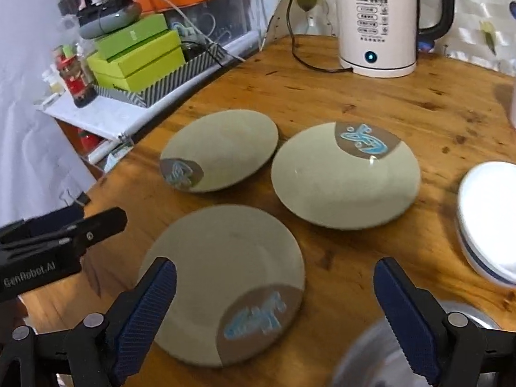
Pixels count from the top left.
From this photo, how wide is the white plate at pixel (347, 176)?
14.9 centimeters.

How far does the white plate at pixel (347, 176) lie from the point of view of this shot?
28.6 centimeters.

